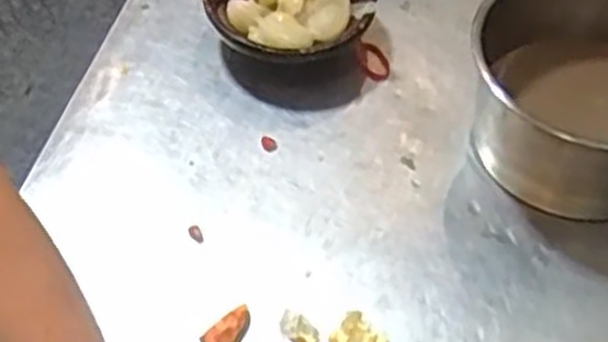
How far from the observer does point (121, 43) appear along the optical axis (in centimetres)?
65.2

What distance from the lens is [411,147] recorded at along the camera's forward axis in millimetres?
590

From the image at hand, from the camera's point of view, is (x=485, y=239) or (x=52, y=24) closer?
(x=485, y=239)

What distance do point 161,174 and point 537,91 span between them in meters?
0.269

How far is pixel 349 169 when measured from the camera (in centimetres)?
57.9

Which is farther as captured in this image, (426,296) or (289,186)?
(289,186)

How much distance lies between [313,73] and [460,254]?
181 millimetres

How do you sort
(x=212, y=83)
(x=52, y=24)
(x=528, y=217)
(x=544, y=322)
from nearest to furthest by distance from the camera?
(x=544, y=322) < (x=528, y=217) < (x=212, y=83) < (x=52, y=24)

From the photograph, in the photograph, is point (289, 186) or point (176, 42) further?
point (176, 42)

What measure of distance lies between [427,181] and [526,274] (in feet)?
0.287

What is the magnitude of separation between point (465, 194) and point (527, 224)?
42mm

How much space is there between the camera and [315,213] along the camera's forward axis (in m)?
0.554

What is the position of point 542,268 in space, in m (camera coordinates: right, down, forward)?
(0.144, 0.059, 0.530)

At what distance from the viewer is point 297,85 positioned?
0.622m

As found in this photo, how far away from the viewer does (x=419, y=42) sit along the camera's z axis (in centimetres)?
65.9

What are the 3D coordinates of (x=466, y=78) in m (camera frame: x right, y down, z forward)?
(0.117, -0.066, 0.633)

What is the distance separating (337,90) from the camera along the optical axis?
62.3 centimetres

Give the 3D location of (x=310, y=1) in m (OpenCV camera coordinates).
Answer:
(0.004, -0.122, 0.635)

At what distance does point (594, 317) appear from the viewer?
1.662ft

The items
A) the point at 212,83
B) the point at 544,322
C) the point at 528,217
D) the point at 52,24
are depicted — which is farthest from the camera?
the point at 52,24

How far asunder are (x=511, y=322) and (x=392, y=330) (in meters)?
0.069

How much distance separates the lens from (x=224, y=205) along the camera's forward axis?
557 millimetres
